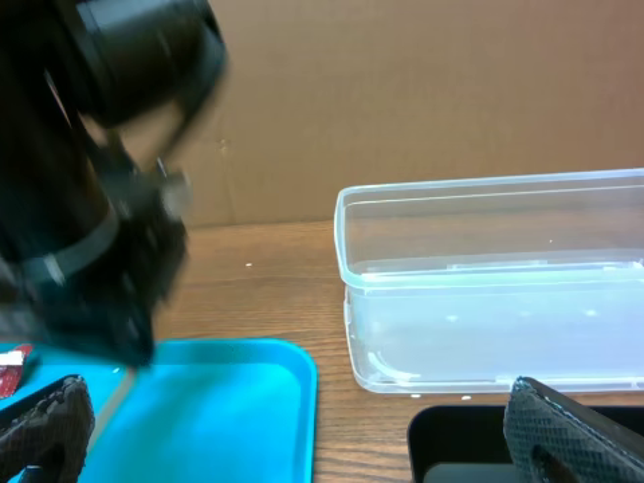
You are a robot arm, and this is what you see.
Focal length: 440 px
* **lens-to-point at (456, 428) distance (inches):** 11
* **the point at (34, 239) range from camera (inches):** 7
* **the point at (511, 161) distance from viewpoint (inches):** 23
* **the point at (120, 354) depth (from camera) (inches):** 9
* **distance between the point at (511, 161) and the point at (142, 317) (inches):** 21
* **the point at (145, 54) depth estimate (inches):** 7
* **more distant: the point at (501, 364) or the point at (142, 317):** point at (501, 364)
